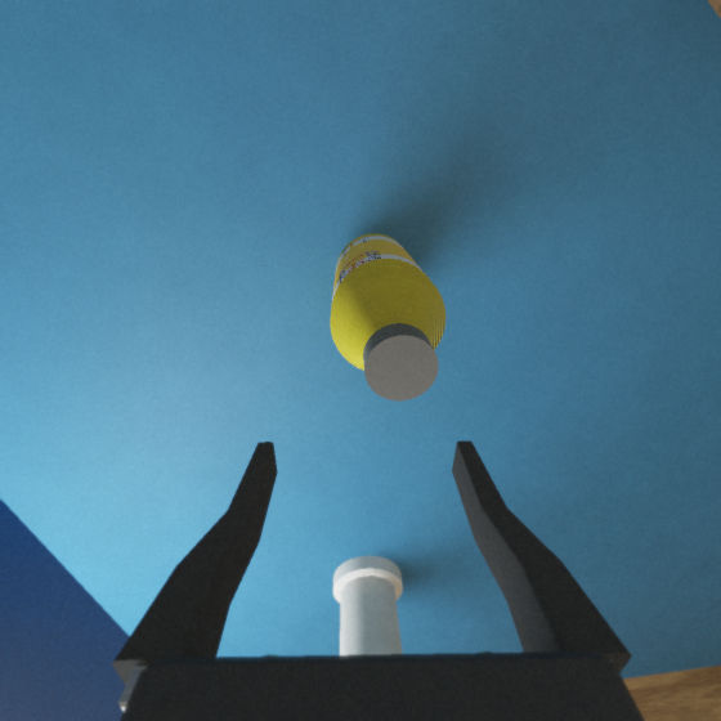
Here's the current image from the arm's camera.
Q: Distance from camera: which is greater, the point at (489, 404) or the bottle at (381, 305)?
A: the point at (489, 404)
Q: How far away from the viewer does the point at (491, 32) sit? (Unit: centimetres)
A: 23.0 centimetres
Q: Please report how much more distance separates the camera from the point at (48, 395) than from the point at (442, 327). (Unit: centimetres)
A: 15.2 centimetres
